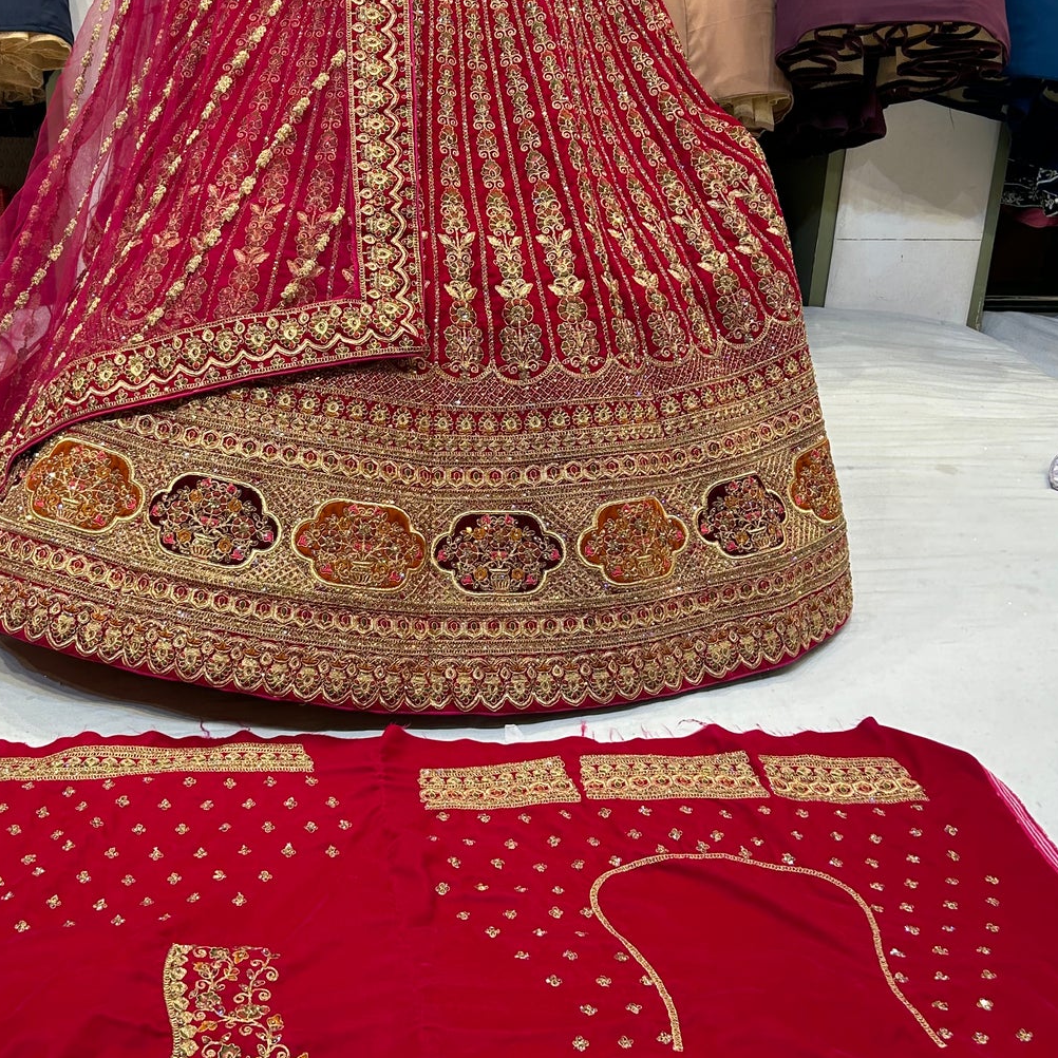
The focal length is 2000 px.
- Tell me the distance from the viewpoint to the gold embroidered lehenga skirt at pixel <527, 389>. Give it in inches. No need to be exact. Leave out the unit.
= 80
